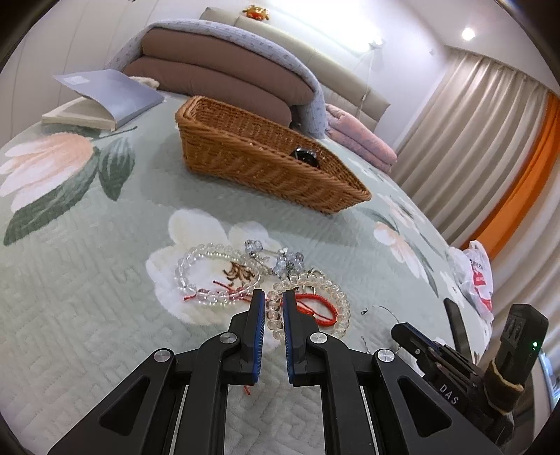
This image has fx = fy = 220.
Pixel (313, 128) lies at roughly 779 mm from the camera.
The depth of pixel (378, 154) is 1359 mm.
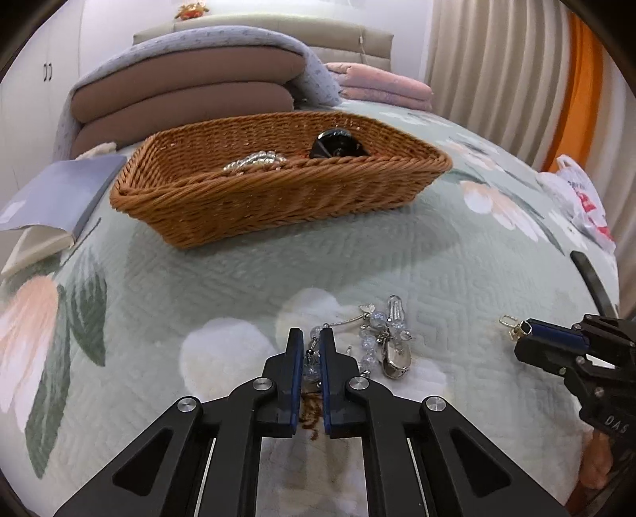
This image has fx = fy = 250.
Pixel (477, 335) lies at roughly 135 mm from the camera.
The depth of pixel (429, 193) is 270 mm.
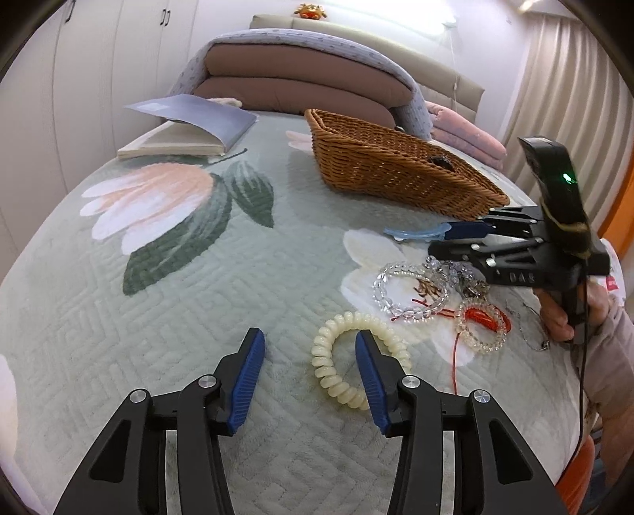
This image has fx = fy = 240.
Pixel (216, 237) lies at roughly 169 mm from the camera.
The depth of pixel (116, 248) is 139 mm.
